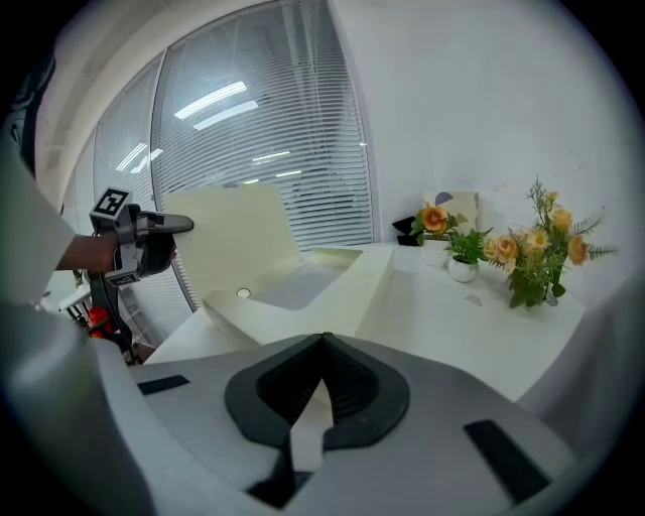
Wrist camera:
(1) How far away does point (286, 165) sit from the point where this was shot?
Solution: Approximately 54.7 cm.
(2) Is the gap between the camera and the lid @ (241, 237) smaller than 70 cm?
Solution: Yes.
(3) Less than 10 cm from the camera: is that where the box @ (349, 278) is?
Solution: No.
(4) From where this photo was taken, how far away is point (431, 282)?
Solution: Approximately 26.4 cm.
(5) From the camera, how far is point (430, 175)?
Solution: Approximately 51.4 cm.
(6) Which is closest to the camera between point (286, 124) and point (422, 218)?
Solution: Point (422, 218).
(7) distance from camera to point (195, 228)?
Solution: Approximately 24.1 cm.
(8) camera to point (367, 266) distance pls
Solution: Approximately 24.3 cm.
